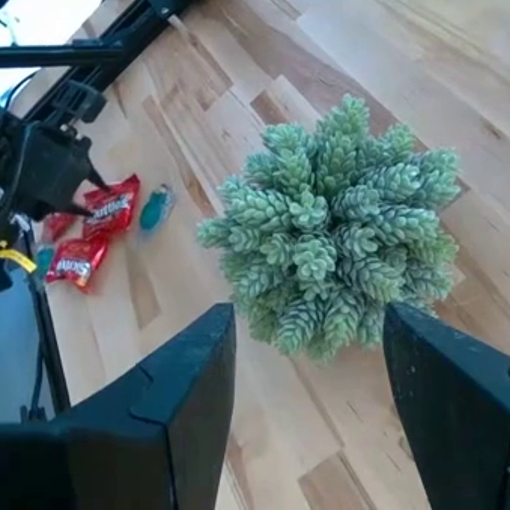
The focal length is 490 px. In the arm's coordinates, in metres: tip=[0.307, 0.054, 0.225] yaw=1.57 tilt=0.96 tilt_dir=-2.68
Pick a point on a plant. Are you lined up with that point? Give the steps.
Plant: at (337, 247)
Where the gripper would land if lowered straight down: (500, 421)
Offset right in the image: about -0.045 m
Offset up in the image: about 0.077 m
Image right, in the arm's axes = (cos(yaw), sin(yaw)) = (cos(1.57), sin(1.57)) = (0.001, 1.000)
Image up, in the arm's axes = (-sin(yaw), cos(yaw)) = (-1.000, 0.001)
Move = offset right * image right + offset up * image up = -0.045 * (0.001, 1.000) + 0.077 * (-1.000, 0.001) = (-0.077, -0.045) m
Goal = tip + move = (0.307, 0.054) + (-0.077, -0.045) = (0.230, 0.009) m
Length of the move = sqrt((-0.077)^2 + (-0.045)^2) = 0.089 m
Lined up (within 0.02 m)? 0.089 >= 0.02, so no
